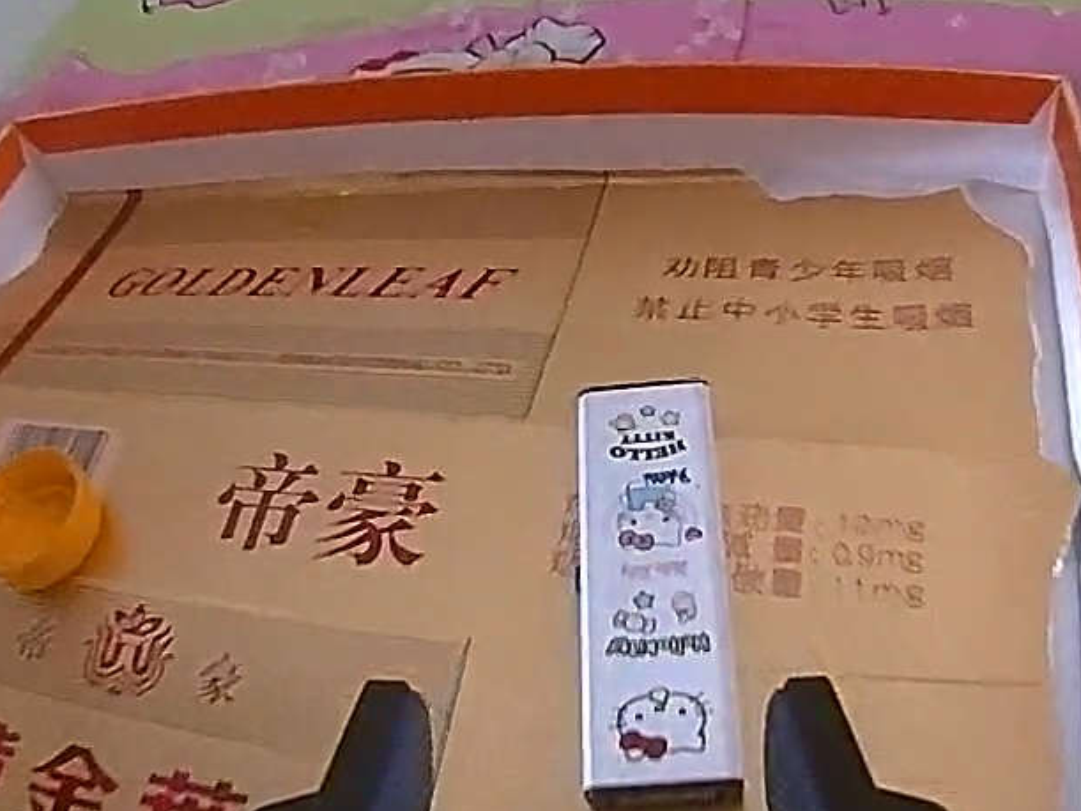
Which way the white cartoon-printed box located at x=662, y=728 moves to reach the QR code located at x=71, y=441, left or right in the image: left.
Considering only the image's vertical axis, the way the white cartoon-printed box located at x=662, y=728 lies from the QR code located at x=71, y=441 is down.
